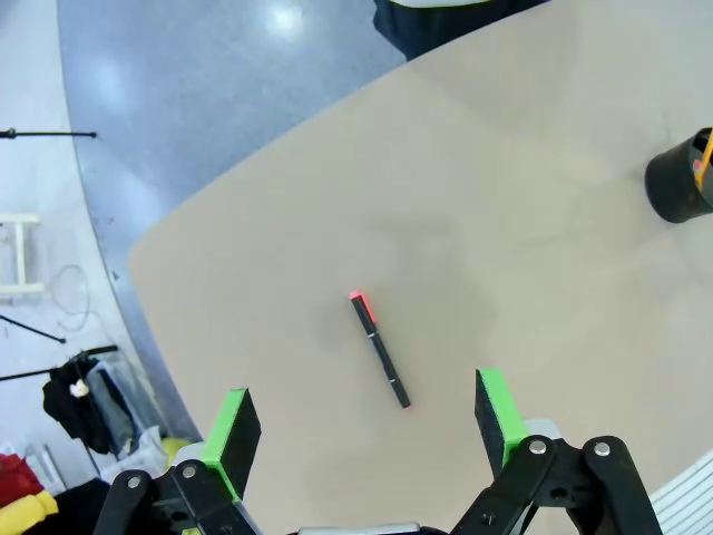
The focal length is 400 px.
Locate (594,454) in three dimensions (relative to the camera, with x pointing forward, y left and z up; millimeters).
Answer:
(86, -61, -47)

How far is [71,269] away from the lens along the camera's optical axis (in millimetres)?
1691

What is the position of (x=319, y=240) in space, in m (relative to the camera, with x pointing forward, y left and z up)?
(0.436, 0.043, 0.039)

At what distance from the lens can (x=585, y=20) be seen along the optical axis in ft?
1.22

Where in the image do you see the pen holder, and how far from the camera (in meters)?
(680, 187), 0.300 meters

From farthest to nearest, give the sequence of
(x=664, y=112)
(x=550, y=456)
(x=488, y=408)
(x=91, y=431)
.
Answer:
1. (x=91, y=431)
2. (x=664, y=112)
3. (x=488, y=408)
4. (x=550, y=456)

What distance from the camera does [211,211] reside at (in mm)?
463

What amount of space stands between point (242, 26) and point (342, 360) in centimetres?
169.2

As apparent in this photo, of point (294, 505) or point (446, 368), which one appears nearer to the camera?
point (446, 368)

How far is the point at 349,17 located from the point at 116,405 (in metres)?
1.85

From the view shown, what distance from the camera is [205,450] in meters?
0.10

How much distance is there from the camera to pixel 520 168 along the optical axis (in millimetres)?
394

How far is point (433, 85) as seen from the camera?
41.1 cm

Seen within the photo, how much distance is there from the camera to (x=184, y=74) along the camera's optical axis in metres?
1.57

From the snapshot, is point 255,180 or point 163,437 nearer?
point 255,180

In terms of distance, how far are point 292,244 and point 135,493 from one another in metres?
0.37

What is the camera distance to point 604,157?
375 mm

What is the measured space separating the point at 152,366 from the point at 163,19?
1.72m
